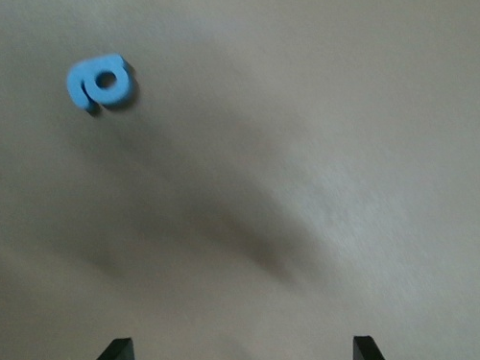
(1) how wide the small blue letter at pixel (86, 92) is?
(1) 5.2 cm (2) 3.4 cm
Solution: 2
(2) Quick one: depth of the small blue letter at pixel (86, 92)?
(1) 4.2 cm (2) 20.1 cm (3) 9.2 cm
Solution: 2
